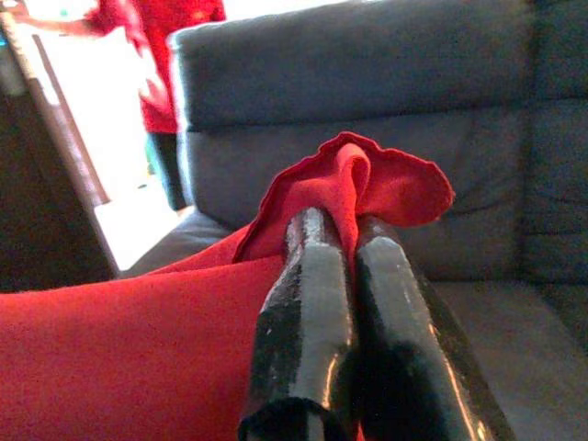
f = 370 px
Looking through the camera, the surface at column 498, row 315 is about 60.5 centimetres away.
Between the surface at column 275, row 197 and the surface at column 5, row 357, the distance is 8.0 centimetres.
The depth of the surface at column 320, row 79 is 69.2 centimetres.
